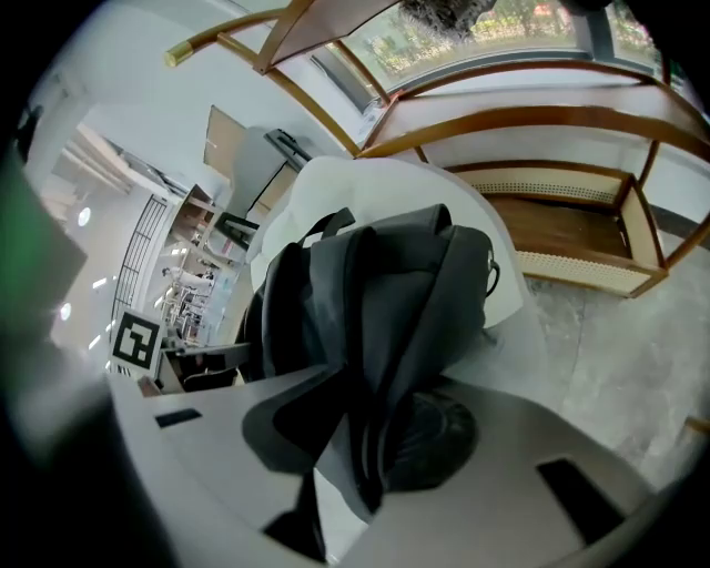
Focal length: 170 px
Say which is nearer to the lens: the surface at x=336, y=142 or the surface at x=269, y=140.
The surface at x=269, y=140
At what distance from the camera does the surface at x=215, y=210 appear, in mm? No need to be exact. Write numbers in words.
One thousand one hundred twenty-three millimetres
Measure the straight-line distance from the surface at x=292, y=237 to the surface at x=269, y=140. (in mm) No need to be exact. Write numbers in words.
Three hundred forty-two millimetres
